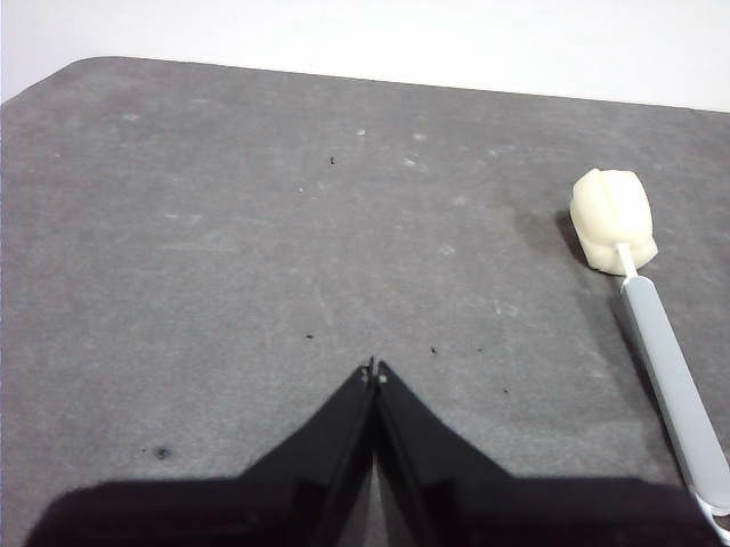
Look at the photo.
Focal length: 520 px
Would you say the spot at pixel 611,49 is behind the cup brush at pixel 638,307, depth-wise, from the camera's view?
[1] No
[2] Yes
[2] Yes
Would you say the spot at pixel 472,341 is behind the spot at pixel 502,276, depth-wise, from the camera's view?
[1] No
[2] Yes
[1] No
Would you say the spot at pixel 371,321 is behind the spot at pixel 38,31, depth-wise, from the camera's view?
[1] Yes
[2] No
[2] No
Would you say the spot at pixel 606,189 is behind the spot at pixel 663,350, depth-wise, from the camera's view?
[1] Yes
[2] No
[1] Yes
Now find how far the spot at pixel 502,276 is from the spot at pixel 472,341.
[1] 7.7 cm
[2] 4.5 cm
[1] 7.7 cm
